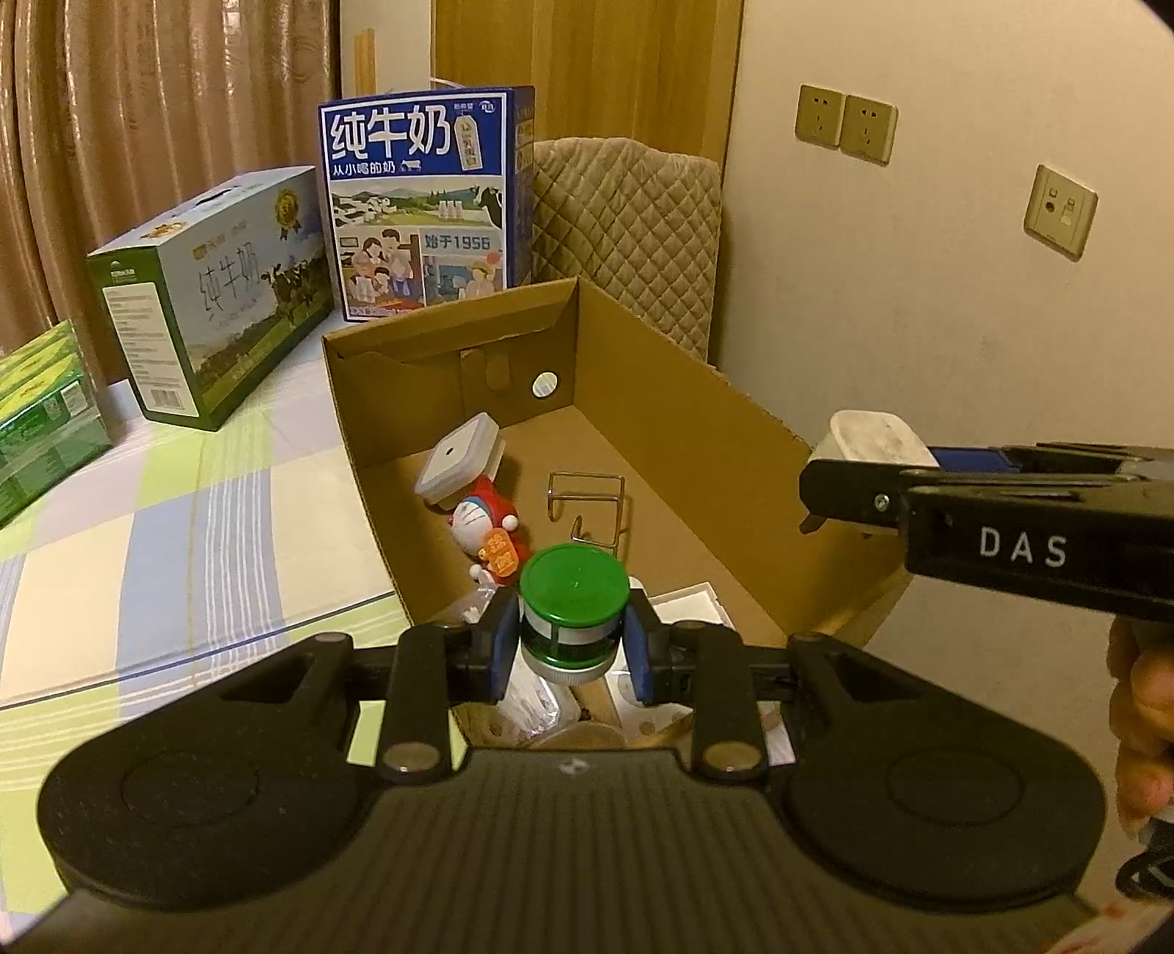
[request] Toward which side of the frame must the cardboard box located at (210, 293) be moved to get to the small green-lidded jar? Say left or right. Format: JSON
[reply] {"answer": "right"}
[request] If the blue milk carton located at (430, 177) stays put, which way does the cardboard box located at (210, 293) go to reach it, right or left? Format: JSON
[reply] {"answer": "right"}
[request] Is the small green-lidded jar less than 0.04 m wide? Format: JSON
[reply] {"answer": true}
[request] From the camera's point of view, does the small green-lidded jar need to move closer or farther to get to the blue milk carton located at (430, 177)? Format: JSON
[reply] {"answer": "farther"}
